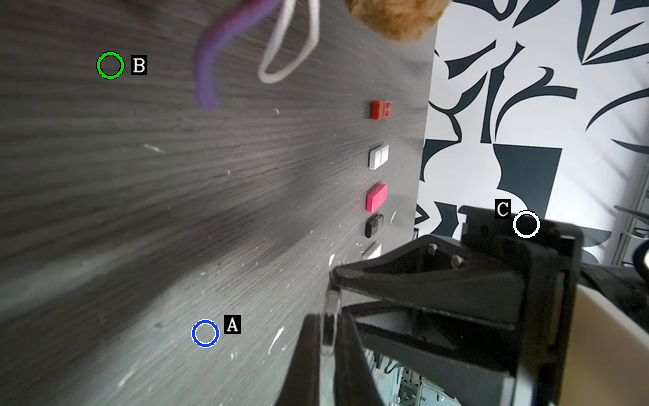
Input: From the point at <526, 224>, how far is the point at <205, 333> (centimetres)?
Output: 15.2 cm
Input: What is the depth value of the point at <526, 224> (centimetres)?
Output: 12.0 cm
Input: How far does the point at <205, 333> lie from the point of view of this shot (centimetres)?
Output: 10.7 cm
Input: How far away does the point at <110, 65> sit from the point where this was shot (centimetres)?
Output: 6.3 cm
